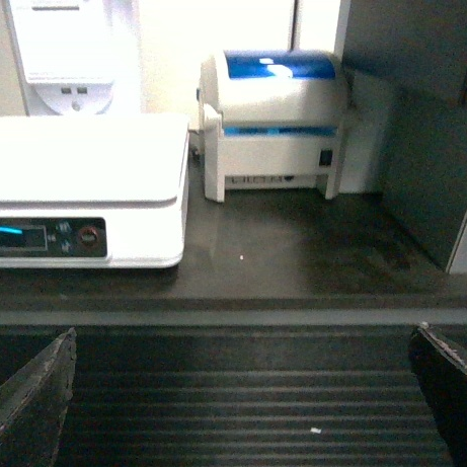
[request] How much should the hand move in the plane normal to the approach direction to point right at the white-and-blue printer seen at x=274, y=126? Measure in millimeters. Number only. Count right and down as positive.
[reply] 71, 43
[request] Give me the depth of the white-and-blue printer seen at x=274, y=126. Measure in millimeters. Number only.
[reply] 481
